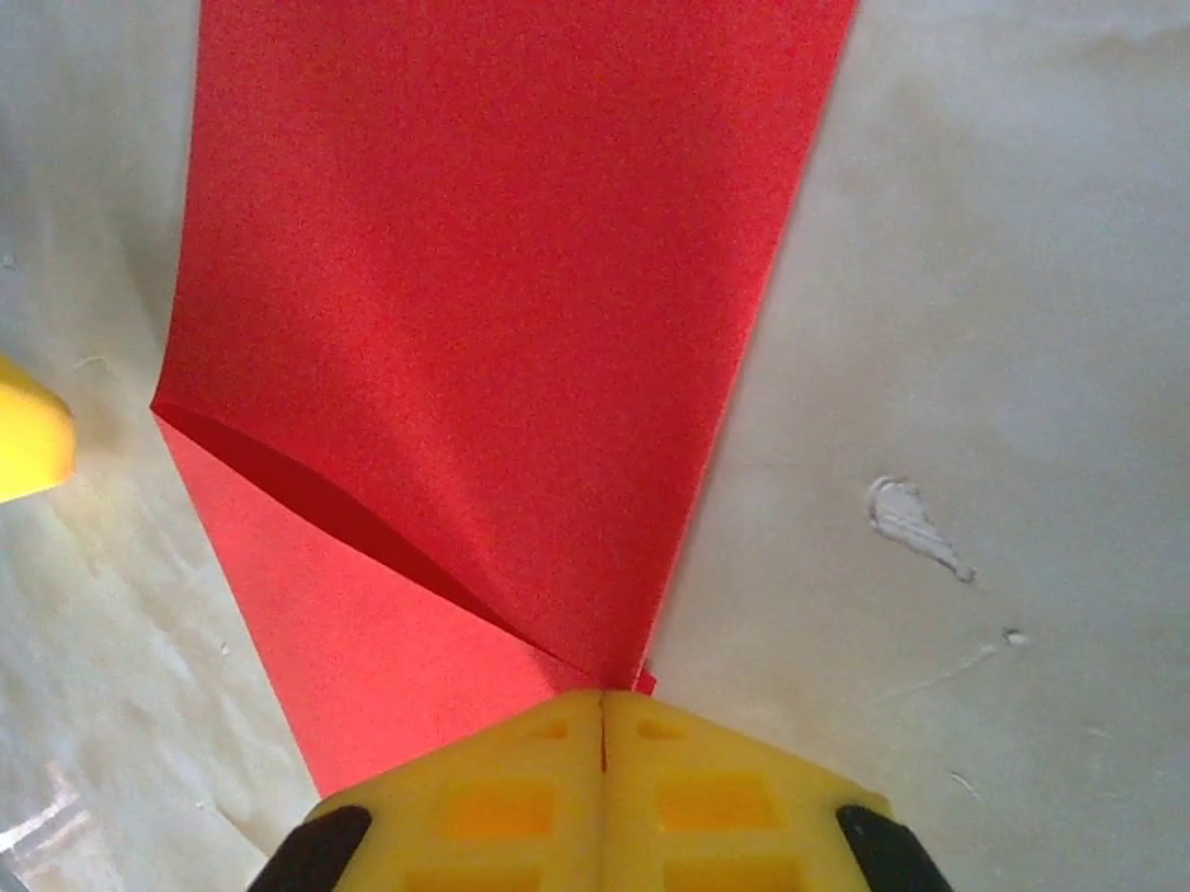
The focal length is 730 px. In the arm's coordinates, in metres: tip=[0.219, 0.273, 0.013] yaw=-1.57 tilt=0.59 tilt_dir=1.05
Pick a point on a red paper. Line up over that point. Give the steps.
Red paper: pixel (480, 233)
Spot straight below the gripper: (615, 716)
Gap right in the image ≈ -0.018 m
Gap up in the image ≈ 0.062 m
Image right, in the arm's axes = (cos(yaw), sin(yaw)) = (cos(-1.57), sin(-1.57)) = (0.001, -1.000)
Image up, in the arm's axes = (-sin(yaw), cos(yaw)) = (1.000, 0.001)
Move = gap right × image right + gap up × image up = -0.018 × (0.001, -1.000) + 0.062 × (1.000, 0.001) = (0.062, 0.018) m
Goal = tip + move = (0.219, 0.273) + (0.062, 0.018) = (0.281, 0.291) m
Length of the move = √(0.062² + 0.018²) = 0.065 m
Lined up already (within 0.02 m)? 0.065 ≥ 0.02, so no
